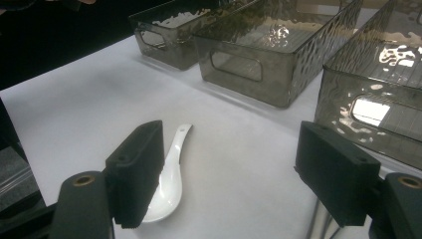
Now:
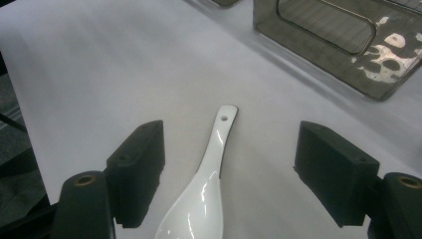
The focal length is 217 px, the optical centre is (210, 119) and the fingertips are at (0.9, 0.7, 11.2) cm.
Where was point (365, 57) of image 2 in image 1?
[264, 82]
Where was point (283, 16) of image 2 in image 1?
[217, 67]
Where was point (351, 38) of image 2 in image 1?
[255, 73]
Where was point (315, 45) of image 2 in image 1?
[238, 81]
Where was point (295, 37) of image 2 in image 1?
[227, 79]
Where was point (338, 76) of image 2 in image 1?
[257, 97]
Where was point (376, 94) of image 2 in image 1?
[282, 104]
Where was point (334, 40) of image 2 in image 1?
[247, 75]
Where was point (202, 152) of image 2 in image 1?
[167, 154]
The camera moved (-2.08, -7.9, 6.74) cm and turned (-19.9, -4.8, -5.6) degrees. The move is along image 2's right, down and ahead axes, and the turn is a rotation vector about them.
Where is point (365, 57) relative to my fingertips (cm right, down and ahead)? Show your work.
Match in image 1: (264, 82)
Lens distortion: small
Without the rotation = (264, 82) rotated by (19.9, 4.8, 5.6) degrees = (300, 1)
Disparity in x = 300 - 365 = -65 px
Pixels from centre = 300 - 210 = 90 px
Depth = (focal length · move right - pixels from centre · move ahead) / disparity = (217 · (-2.08) - 90 · 6.74) / (-65) = (-451.36 - 606.6) / (-65) = -1057.96 / (-65) = 16.3 cm
Right of the camera ≈ 11.8 cm
Down from the camera ≈ -4.7 cm
From the fingertips = (right, down, depth) - fingertips = (11.8, -4.7, 16.3) - (0.9, 0.7, 11.2) = (10.9, -5.4, 5.1) cm
Between the fingers? no
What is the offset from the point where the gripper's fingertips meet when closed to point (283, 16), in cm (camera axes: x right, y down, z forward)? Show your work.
Match in image 1: (217, 67)
Lens distortion: small
Without the rotation = (217, 67) rotated by (19.9, 4.8, 5.6) degrees = (248, -23)
Disparity in y = -23 - 16 = -39 px
Pixels from centre = -23 - 119 = -142 px
Depth = (focal length · move down - pixels from centre · move ahead) / disparity = (217 · (-7.9) - (-142) · 6.74) / (-39) = (-1714.3 - (-957.08)) / (-39) = -757.22 / (-39) = 19.4 cm
Right of the camera = (x - centre x) · depth / focal length = (283 - 210) · 19.4 / 217 = 6.5 cm
Down from the camera = (y - centre y) · depth / focal length = (16 - 119) · 19.4 / 217 = -9.2 cm
From the fingertips = (right, down, depth) - fingertips = (6.5, -9.2, 19.4) - (0.9, 0.7, 11.2) = (5.6, -9.9, 8.2) cm
Between the fingers? no
